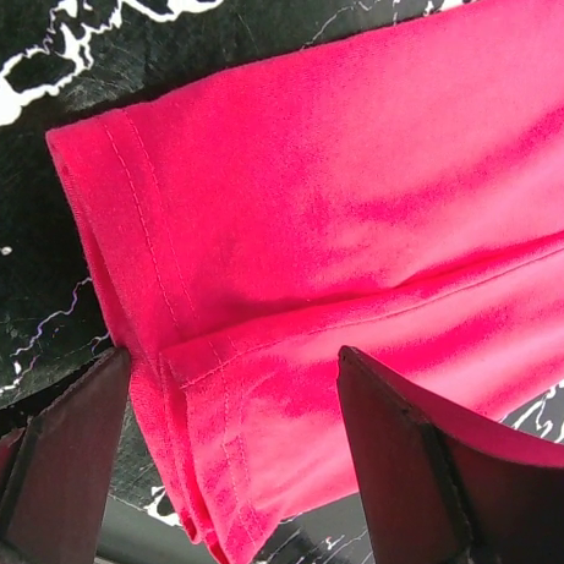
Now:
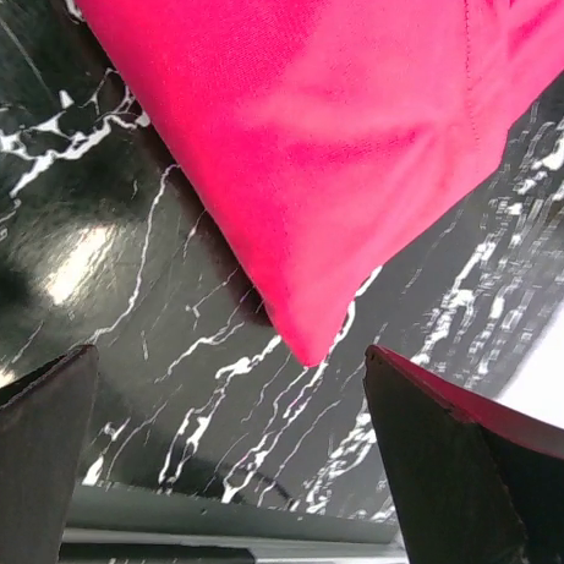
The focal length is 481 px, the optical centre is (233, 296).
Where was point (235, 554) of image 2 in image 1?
out of view
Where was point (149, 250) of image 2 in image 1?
hidden
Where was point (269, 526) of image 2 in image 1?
out of view
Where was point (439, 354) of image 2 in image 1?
out of view
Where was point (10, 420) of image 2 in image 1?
on the gripper
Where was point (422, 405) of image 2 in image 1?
on the gripper
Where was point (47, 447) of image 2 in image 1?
on the gripper
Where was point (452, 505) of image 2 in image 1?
on the gripper
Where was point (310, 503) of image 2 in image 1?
out of view
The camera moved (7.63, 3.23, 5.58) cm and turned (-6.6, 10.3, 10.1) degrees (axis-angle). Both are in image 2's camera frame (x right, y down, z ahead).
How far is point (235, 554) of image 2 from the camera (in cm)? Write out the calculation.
Match in image 1: out of view, so can't triangulate
Depth ≈ 33.1 cm
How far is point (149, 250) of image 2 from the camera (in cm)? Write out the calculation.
Match in image 1: hidden, so can't triangulate
Depth ≈ 18.2 cm
